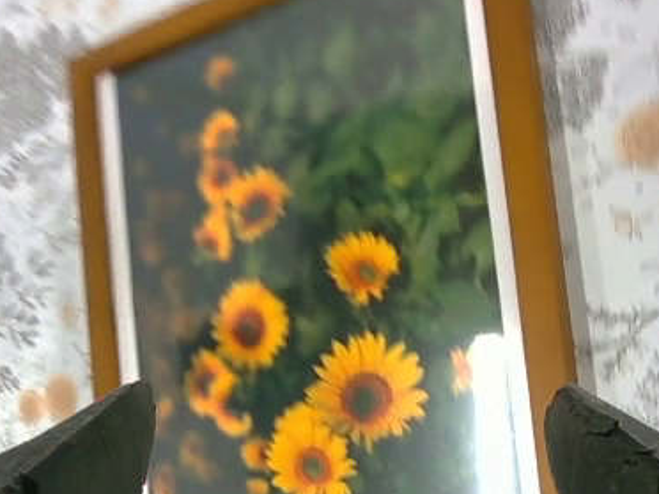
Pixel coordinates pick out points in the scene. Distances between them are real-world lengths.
Question: Give me the direct distance from the point at <585, 427> to the point at <186, 422>. Answer in a sentence.
Answer: The Euclidean distance from the point at <585, 427> to the point at <186, 422> measures 0.37 m.

Question: Out of the point at <583, 80> and the point at <186, 422>, which one is the farther away? Answer in a sentence.
Answer: Of the point at <583, 80> and the point at <186, 422>, the more remote from the camera is the point at <186, 422>.

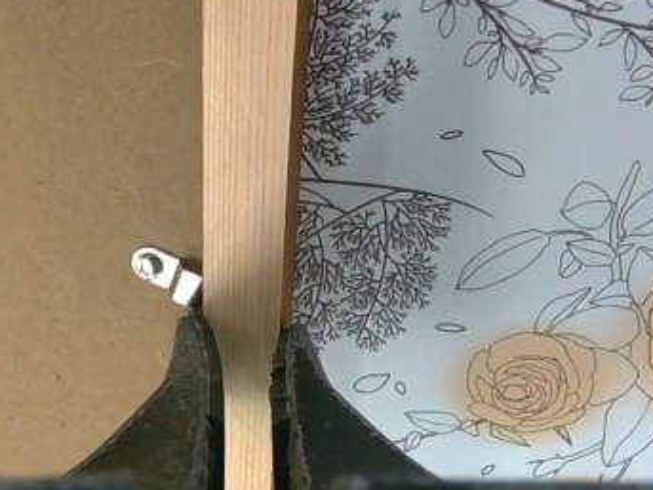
Question: Give me the direct distance from the point at <284, 109> to the point at <216, 395>. Answer in a sentence.
Answer: The Euclidean distance from the point at <284, 109> to the point at <216, 395> measures 0.05 m.

Question: Out of the point at <284, 109> and the point at <216, 395>, which one is the farther away? Answer in a sentence.
Answer: Of the point at <284, 109> and the point at <216, 395>, the more remote from the camera is the point at <284, 109>.

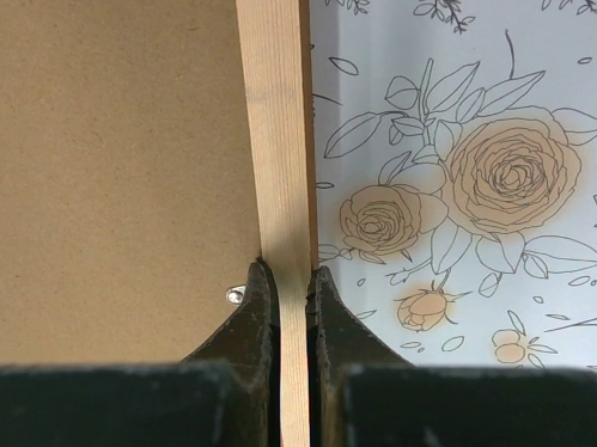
Question: Give me the direct distance from the point at <140, 238> to the point at <342, 54>. Answer in a sentence.
Answer: The Euclidean distance from the point at <140, 238> to the point at <342, 54> measures 0.09 m.

Question: Out of the point at <140, 238> and the point at <122, 2>, which one is the farther away? Answer in a sentence.
Answer: Of the point at <140, 238> and the point at <122, 2>, the more remote from the camera is the point at <140, 238>.

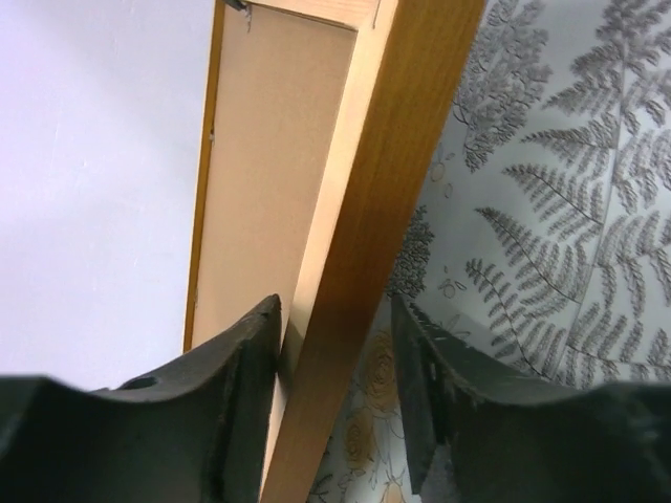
Question: Give me the direct distance from the point at <159, 51> to the point at <463, 174>. Answer in a sentence.
Answer: The Euclidean distance from the point at <159, 51> to the point at <463, 174> measures 0.57 m.

Question: Out of the point at <137, 149> and the point at <602, 244>, which one is the farther away? Answer in a sentence.
Answer: Of the point at <137, 149> and the point at <602, 244>, the more remote from the camera is the point at <137, 149>.

